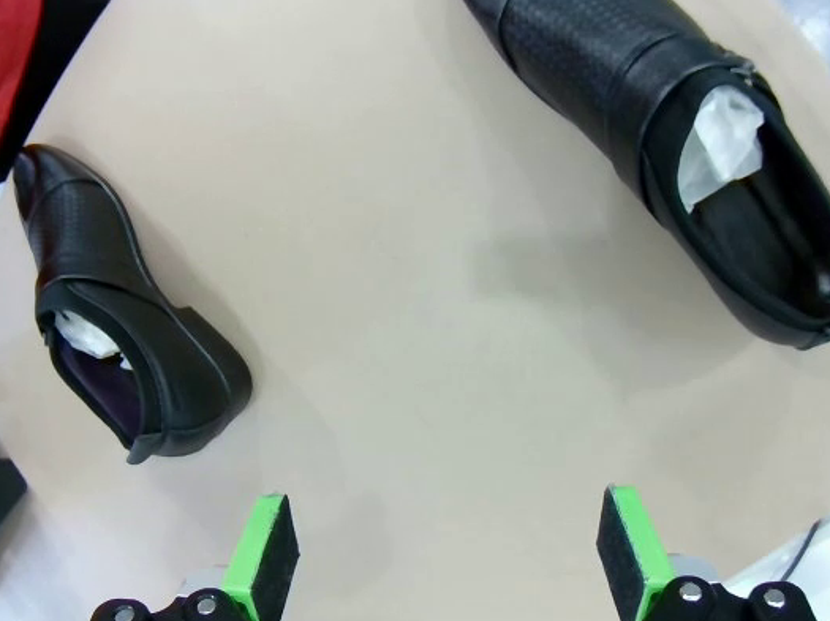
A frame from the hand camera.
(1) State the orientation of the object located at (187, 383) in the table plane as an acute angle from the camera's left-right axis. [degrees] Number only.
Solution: 46
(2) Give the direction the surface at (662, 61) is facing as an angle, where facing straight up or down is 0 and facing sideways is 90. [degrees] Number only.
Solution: 42
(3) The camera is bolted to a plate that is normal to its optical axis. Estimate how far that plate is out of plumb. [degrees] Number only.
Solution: 70
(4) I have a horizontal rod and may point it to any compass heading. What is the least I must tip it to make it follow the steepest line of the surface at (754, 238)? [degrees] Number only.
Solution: 8
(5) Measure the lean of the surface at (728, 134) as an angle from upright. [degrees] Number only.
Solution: 48
